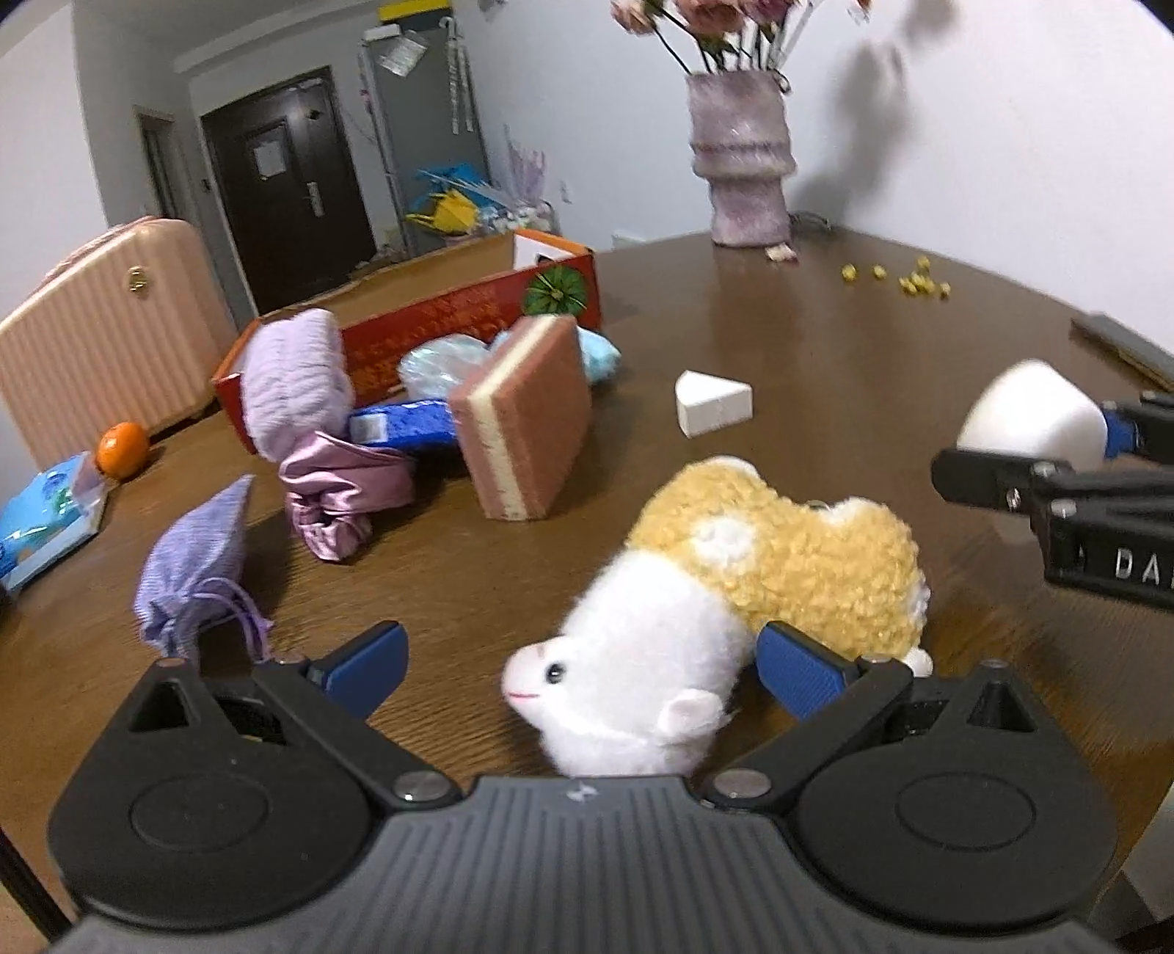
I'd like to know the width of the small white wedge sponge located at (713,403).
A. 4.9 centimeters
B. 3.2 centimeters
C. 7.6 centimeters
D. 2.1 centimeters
B
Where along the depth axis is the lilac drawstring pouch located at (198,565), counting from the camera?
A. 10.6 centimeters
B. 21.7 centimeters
B
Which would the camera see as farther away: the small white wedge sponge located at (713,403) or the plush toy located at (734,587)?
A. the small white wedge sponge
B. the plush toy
A
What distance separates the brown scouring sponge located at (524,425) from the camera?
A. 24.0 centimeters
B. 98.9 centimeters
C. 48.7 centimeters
A
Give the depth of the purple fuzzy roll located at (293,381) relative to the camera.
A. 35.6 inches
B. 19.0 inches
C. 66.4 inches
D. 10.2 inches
D
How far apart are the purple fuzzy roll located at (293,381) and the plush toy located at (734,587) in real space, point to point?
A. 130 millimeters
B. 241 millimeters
B
